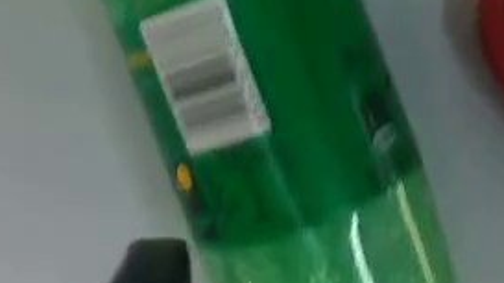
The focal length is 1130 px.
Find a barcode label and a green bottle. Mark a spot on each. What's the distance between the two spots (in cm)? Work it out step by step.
Barcode label: pixel (192, 45), depth: about 26.5 cm
Green bottle: pixel (287, 147), depth: about 26.5 cm
Gap in the image plane: about 3.2 cm
Depth gap = 26.5 - 26.5 = 0.0 cm
Straight-line distance = sqrt(gap in the image plane^2 + depth gap^2) = sqrt(3.2^2 + 0.0^2) = 3.2 cm
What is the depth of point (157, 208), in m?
0.304
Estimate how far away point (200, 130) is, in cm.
26.9
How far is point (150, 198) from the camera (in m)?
0.304
